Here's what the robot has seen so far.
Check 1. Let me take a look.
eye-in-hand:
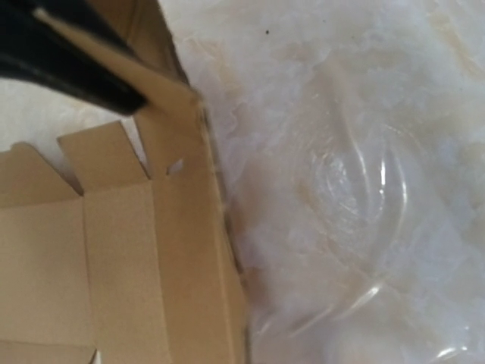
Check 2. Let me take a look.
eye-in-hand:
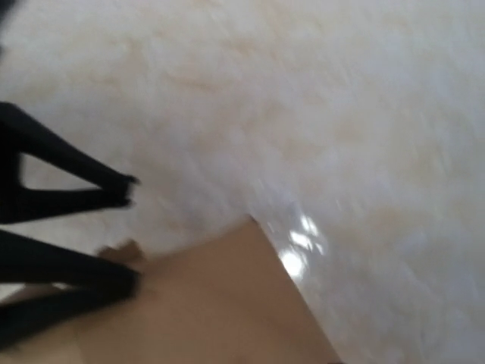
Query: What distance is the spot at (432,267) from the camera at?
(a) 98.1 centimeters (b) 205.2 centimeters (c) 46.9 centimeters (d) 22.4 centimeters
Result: d
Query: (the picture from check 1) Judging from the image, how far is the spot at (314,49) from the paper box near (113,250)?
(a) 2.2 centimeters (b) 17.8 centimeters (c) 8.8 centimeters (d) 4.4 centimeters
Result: b
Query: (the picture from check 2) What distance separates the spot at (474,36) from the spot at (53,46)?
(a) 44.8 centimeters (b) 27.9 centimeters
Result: a
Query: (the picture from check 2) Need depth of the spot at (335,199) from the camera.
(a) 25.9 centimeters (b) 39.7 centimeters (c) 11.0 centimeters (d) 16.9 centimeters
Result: a
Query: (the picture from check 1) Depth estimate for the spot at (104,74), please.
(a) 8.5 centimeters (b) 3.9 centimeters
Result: a
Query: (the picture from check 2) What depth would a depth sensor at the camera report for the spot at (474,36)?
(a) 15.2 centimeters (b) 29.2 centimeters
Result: b
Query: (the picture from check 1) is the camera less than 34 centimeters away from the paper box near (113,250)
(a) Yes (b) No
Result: a
